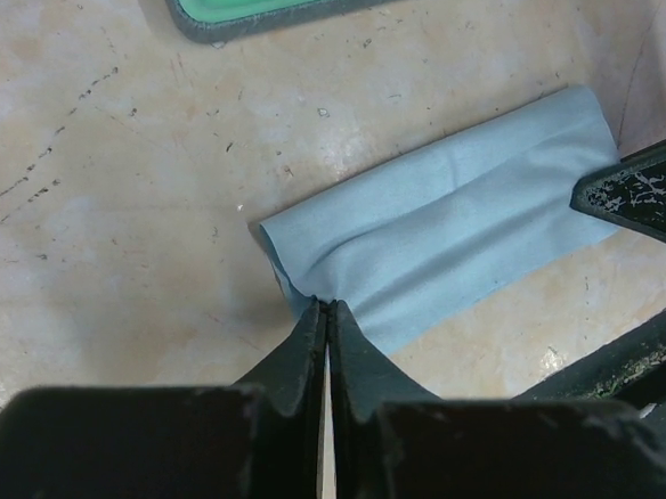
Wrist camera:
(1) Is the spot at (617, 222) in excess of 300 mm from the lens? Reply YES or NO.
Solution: NO
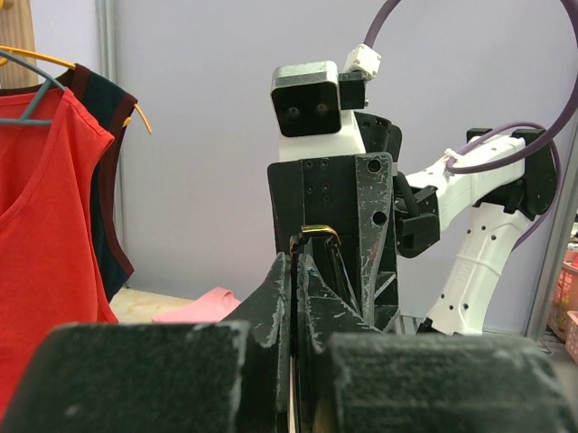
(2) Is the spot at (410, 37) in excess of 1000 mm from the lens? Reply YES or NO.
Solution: NO
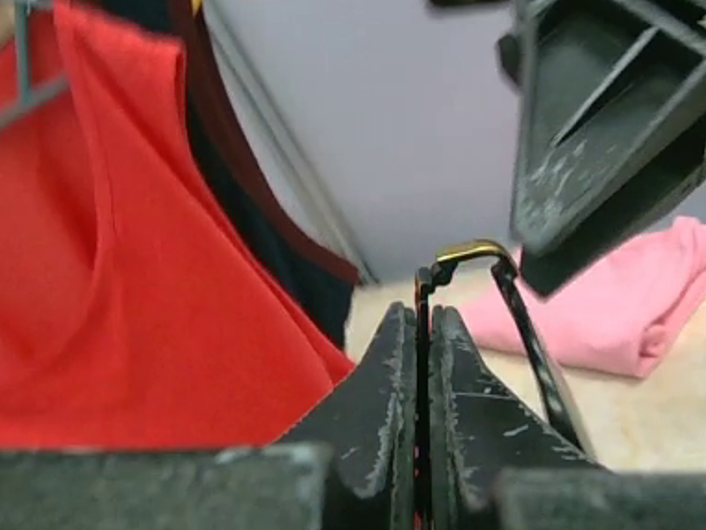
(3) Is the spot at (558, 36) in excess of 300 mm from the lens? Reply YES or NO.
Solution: NO
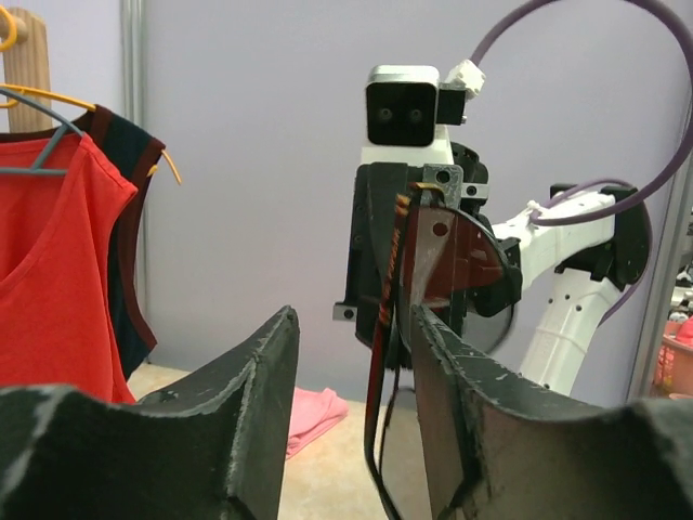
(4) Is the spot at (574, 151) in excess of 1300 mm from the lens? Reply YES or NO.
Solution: NO
